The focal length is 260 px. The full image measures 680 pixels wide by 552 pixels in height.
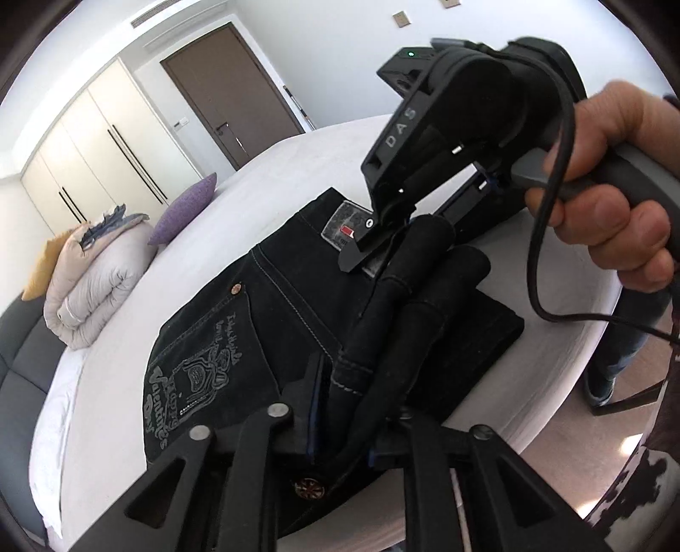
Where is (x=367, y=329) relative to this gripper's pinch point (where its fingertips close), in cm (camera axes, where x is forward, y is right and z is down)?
(-3.8, 1.0, -2.2)

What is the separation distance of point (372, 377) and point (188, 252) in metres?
0.647

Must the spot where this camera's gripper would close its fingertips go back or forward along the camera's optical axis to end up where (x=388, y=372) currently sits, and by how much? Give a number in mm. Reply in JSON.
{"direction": "back", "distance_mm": 45}

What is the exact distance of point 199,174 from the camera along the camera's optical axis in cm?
210.0

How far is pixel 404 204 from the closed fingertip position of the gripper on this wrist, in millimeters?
89

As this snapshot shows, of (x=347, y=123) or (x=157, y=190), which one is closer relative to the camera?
(x=347, y=123)

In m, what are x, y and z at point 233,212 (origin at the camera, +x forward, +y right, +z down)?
(0.592, -0.264, -0.203)

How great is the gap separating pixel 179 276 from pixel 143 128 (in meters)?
2.367

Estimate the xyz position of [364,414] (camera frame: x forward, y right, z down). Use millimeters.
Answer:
(79, 8, 39)

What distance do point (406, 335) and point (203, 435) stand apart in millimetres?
76

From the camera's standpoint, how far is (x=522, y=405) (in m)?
0.093

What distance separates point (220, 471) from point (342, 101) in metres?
2.596

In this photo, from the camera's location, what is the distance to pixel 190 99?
2.008 m

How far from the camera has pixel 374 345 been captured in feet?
0.293

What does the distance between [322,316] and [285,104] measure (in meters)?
3.454

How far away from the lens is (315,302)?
168mm

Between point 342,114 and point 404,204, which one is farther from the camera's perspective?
point 342,114

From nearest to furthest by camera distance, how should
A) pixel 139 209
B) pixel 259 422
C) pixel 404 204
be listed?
pixel 259 422, pixel 404 204, pixel 139 209

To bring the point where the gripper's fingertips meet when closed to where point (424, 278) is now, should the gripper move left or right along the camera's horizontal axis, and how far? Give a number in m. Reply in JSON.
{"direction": "right", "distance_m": 0.035}

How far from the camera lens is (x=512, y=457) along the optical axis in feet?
0.163

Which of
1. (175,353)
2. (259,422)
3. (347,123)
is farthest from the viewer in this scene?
(347,123)

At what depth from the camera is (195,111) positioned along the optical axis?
6.979ft

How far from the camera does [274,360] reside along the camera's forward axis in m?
0.156

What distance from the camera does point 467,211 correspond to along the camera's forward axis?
0.480 ft

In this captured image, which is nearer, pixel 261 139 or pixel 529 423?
pixel 529 423

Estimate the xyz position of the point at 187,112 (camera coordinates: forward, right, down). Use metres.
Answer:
(2.080, -1.747, -2.085)

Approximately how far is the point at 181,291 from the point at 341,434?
1.458ft
